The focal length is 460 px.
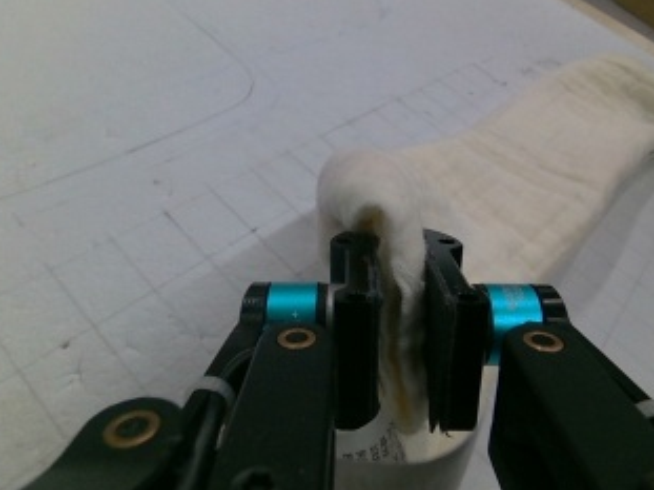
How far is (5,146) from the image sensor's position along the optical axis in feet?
0.543

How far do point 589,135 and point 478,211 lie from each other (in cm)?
8.9

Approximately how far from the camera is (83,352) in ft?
0.422

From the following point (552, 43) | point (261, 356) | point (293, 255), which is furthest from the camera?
point (552, 43)

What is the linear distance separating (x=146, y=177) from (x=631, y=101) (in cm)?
25.9

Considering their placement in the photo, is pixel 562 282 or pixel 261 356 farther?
pixel 562 282

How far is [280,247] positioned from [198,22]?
0.147 meters

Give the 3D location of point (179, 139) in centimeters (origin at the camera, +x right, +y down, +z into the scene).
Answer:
(-5.9, -4.2, 18.5)

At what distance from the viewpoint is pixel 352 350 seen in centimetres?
8.2

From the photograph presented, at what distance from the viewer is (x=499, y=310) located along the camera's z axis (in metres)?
0.082

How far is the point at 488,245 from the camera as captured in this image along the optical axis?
0.180m

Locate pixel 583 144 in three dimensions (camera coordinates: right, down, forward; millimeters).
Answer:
(128, -50, 221)

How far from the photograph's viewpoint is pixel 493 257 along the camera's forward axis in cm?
17.6

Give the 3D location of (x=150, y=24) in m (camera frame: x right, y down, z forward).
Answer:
(-0.087, -0.109, 0.229)

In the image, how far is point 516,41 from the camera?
32.0cm

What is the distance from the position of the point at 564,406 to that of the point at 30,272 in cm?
14.5

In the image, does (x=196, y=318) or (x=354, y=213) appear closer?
(x=354, y=213)

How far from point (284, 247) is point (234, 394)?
95 mm

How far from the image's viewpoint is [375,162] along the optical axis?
0.437 ft

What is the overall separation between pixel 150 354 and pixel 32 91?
12.4cm

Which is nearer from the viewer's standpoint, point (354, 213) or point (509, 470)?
point (509, 470)

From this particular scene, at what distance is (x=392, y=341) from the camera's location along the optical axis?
10.4cm

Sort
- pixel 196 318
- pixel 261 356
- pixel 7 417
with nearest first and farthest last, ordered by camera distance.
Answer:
1. pixel 261 356
2. pixel 7 417
3. pixel 196 318
